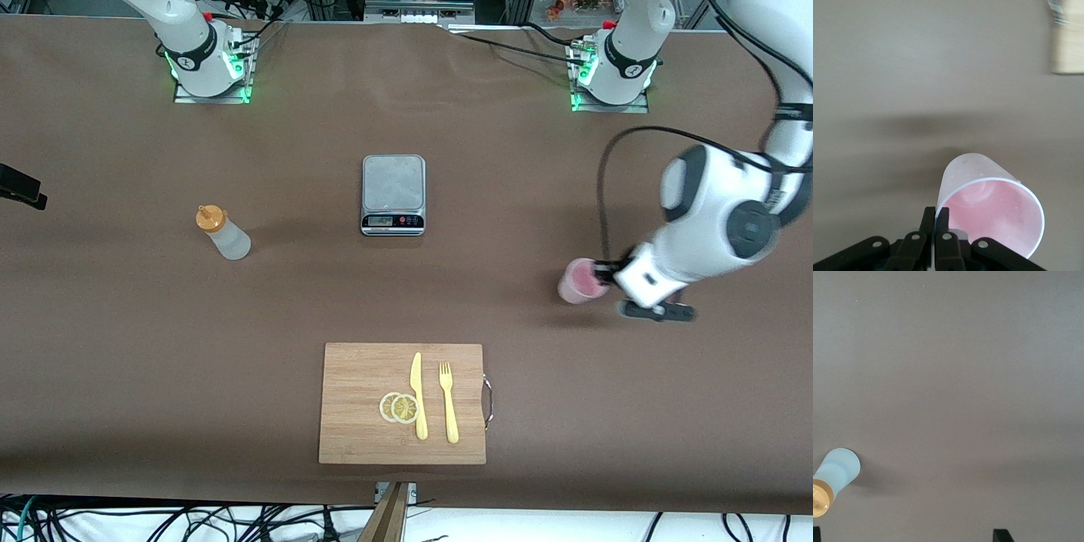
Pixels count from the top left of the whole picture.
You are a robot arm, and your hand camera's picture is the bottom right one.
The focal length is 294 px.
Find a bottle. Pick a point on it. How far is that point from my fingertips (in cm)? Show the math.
Where the fingertips would meet: pixel (909, 534), depth ≈ 16.4 cm
Bottle: pixel (832, 480), depth ≈ 44.4 cm
Ahead = object depth - fingertip depth = 44.4 - 16.4 = 28.0 cm
Right of the fingertips ≈ -13.5 cm
Down from the fingertips ≈ 2.1 cm
Distance = √(ahead² + right² + down²) = √(28.0² + (-13.5)² + 2.1²) = 31.2 cm
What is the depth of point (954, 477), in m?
0.575
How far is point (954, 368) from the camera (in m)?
0.532
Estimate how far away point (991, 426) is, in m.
0.554
